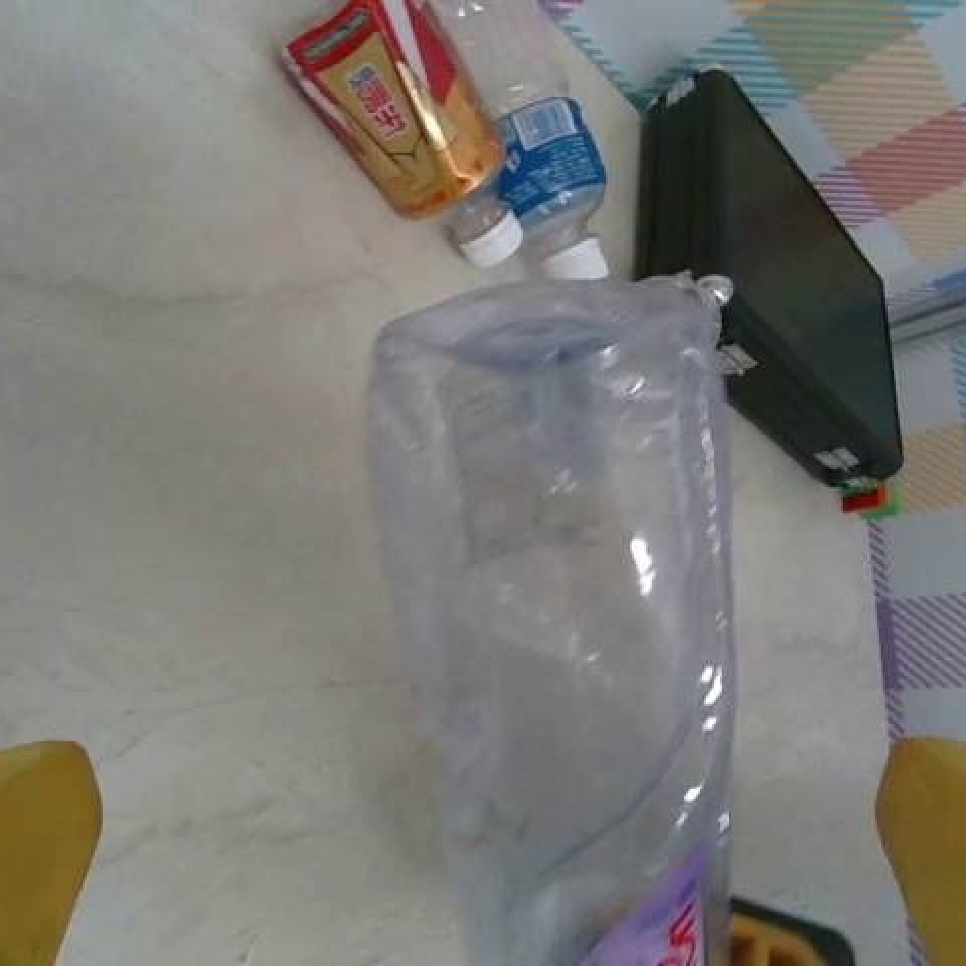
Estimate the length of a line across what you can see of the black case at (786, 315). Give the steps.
Actual size ≈ 33.2 cm
Opposite edges: (644, 123), (898, 466)
Apparent size = √((898 − 644)² + (466 − 123)²) = 427 px
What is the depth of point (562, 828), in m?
0.133
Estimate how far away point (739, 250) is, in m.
0.491
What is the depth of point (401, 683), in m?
0.321
